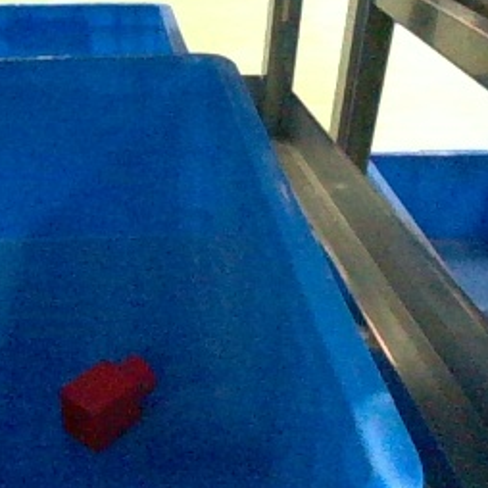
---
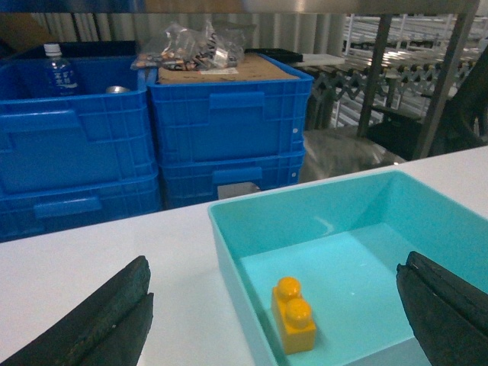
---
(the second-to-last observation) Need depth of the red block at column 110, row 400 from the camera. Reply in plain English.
45.7 centimetres.
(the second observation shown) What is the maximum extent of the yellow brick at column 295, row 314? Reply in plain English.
Best guess, 7.6 centimetres.
